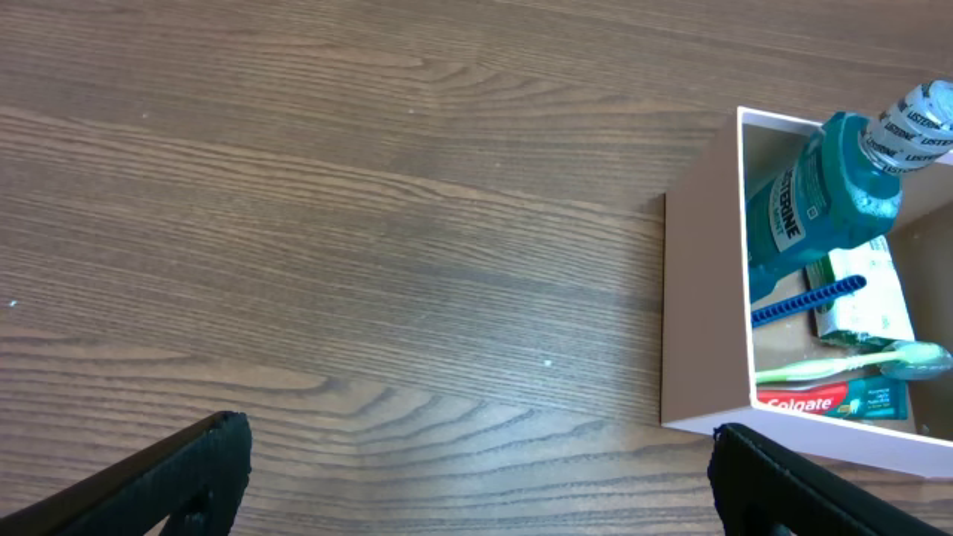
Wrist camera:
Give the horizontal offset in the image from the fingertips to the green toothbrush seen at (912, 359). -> 29.0 cm to the right
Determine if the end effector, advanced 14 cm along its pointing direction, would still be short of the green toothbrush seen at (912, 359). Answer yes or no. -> yes
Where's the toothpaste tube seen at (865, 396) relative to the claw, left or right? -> right
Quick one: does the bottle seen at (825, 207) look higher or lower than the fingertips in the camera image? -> higher
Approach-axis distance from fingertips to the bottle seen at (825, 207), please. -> 17.6 cm
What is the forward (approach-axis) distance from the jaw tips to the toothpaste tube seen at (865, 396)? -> 18.5 cm
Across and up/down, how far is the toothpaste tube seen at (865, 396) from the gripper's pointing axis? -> 26.5 cm to the right / 15.0 cm down
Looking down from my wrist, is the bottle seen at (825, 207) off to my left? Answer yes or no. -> no
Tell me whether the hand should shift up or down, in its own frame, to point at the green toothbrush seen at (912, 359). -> down
